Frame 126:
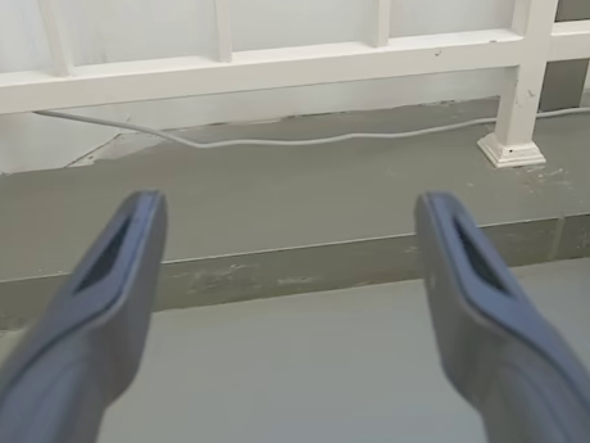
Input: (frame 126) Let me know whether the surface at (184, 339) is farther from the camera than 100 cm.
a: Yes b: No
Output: b
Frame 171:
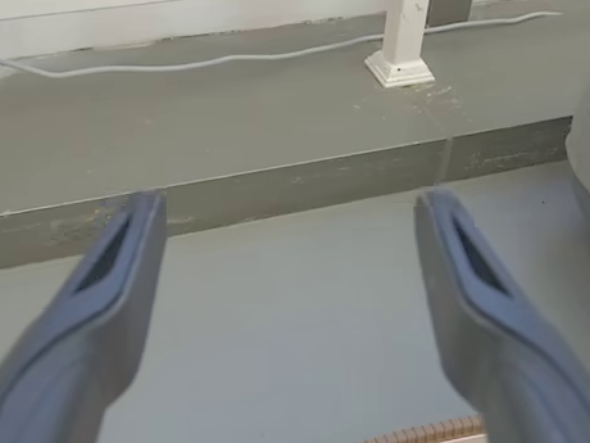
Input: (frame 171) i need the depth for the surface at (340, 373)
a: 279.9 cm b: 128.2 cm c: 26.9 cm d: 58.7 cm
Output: d
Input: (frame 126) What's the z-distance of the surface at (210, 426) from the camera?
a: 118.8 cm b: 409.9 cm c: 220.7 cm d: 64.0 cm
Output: d
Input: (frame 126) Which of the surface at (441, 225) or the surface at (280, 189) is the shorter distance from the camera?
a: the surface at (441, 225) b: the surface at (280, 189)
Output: a
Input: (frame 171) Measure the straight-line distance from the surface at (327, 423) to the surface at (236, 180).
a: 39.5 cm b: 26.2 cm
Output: b
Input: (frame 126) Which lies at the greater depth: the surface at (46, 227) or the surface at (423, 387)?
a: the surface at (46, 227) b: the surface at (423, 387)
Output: a
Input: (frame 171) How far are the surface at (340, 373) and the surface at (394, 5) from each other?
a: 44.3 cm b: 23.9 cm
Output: a
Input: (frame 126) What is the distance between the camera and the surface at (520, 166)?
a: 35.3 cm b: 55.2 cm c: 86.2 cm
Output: c
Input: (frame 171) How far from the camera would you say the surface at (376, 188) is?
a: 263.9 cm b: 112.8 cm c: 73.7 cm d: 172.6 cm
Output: c
